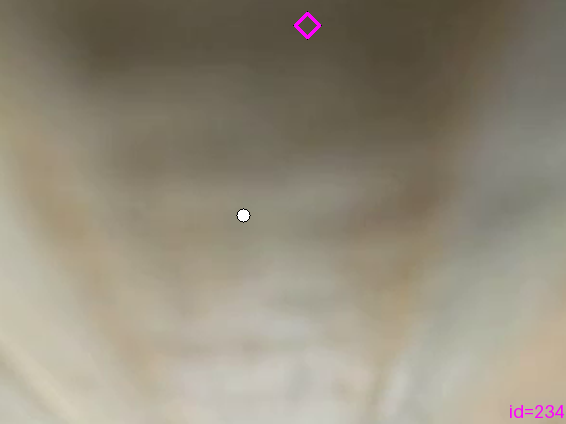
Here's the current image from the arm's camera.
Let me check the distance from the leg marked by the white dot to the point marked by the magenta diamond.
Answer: 1.2 centimeters.
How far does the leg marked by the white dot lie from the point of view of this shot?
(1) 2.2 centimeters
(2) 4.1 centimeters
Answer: (2) 4.1 centimeters
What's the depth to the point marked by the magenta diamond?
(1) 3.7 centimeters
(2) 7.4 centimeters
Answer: (1) 3.7 centimeters
